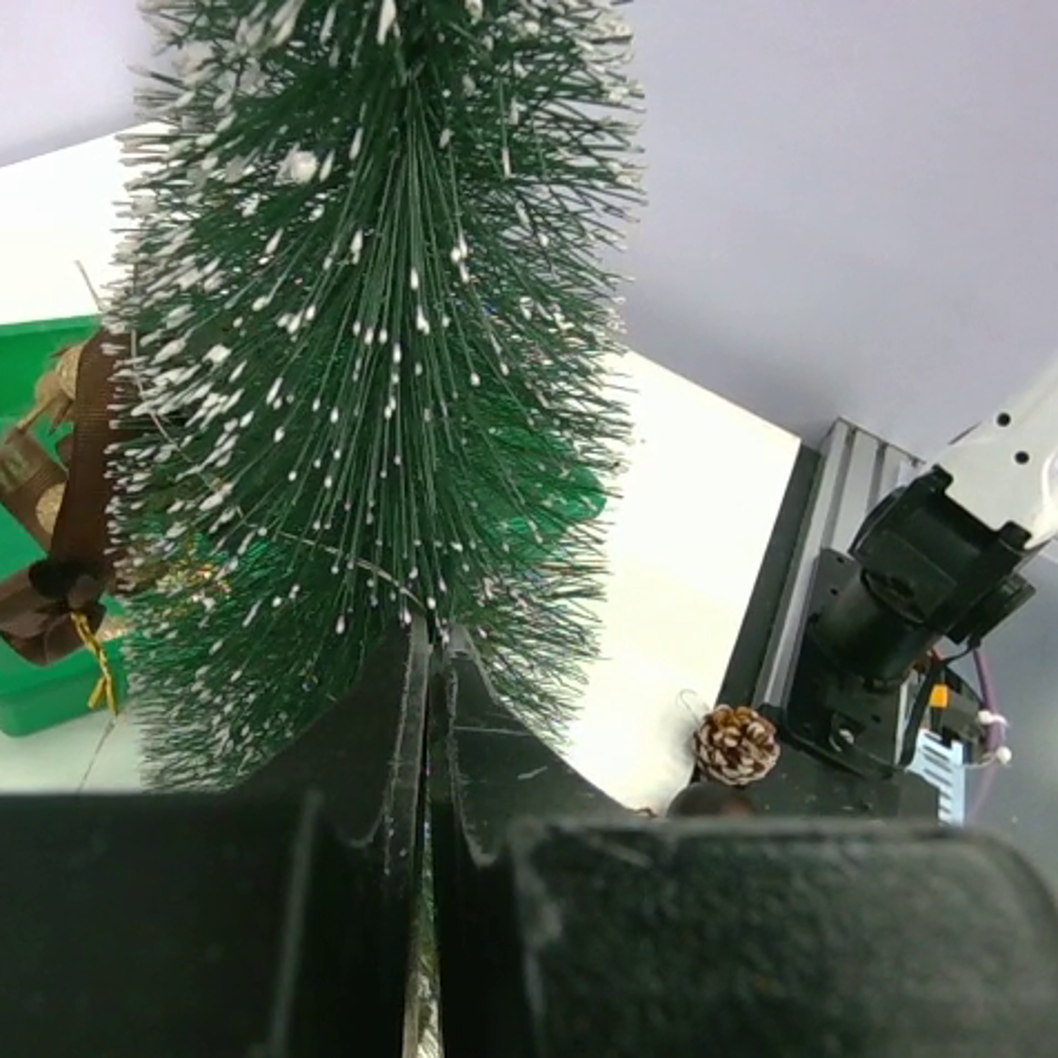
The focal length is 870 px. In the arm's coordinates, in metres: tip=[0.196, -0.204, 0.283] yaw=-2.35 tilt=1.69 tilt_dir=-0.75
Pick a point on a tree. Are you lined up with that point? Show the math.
Tree: pixel (381, 190)
Where the gripper would land if lowered straight down: (425, 646)
Error right in the image ≈ -0.021 m
Error up in the image ≈ 0.028 m
Image right, in the arm's axes = (cos(yaw), sin(yaw)) = (cos(-2.35), sin(-2.35)) = (-0.703, -0.711)
Image up, in the arm's axes = (-sin(yaw), cos(yaw)) = (0.711, -0.703)
Move = error right × image right + error up × image up = -0.021 × (-0.703, -0.711) + 0.028 × (0.711, -0.703) = (0.035, -0.005) m
Target = tip + move = (0.196, -0.204) + (0.035, -0.005) = (0.231, -0.209) m
Distance to move = √(0.035² + (-0.005)²) = 0.035 m
Lined up (within 0.02 m)? 0.035 ≥ 0.02, so no
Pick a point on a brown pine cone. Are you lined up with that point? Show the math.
Brown pine cone: pixel (736, 745)
Where the gripper would land if lowered straight down: (425, 646)
Error right in the image ≈ 0.233 m
Error up in the image ≈ 0.180 m (as if seen from straight overhead; perspective puts the point's pixel below the landing spot)
Image right, in the arm's axes = (cos(yaw), sin(yaw)) = (cos(-2.35), sin(-2.35)) = (-0.703, -0.711)
Image up, in the arm's axes = (-sin(yaw), cos(yaw)) = (0.711, -0.703)
Move = error right × image right + error up × image up = 0.233 × (-0.703, -0.711) + 0.180 × (0.711, -0.703) = (-0.036, -0.292) m
Target = tip + move = (0.196, -0.204) + (-0.036, -0.292) = (0.160, -0.496) m
Distance to move = √((-0.036)² + (-0.292)²) = 0.294 m
Lined up (within 0.02 m)? 0.294 ≥ 0.02, so no
